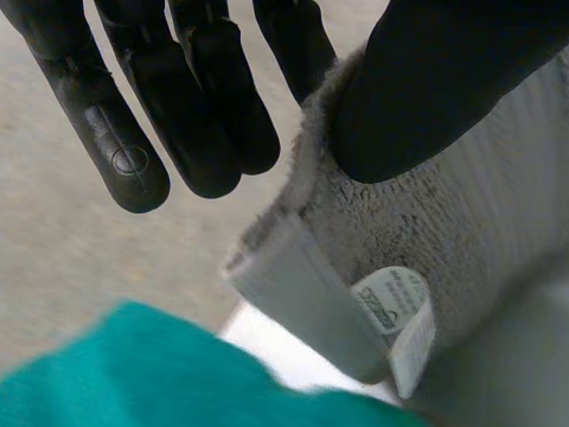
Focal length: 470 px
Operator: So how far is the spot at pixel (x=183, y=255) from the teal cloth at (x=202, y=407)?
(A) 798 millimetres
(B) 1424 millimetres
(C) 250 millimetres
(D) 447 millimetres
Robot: D
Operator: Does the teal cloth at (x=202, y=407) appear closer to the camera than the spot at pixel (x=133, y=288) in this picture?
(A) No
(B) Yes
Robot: B
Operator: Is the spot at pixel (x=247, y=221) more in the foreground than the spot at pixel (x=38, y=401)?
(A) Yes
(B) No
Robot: B
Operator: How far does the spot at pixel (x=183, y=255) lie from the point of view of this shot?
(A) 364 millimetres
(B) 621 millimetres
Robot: B
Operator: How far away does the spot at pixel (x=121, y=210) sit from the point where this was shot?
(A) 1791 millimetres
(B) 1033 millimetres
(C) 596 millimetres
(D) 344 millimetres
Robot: C
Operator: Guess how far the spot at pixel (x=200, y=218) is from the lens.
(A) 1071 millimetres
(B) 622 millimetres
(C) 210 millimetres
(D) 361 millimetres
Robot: B
